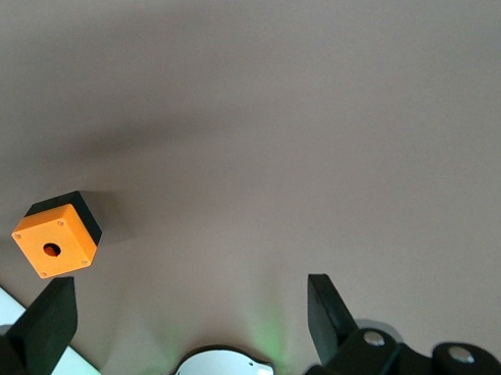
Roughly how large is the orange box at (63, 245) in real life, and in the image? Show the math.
Physical size ≈ 10.2 cm
Edge pixels: (39, 202), (77, 269)
Size in the image = √((77 − 39)² + (269 − 202)²) = 77 px
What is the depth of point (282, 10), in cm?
43.5
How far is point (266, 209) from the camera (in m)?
0.543
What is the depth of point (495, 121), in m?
0.496
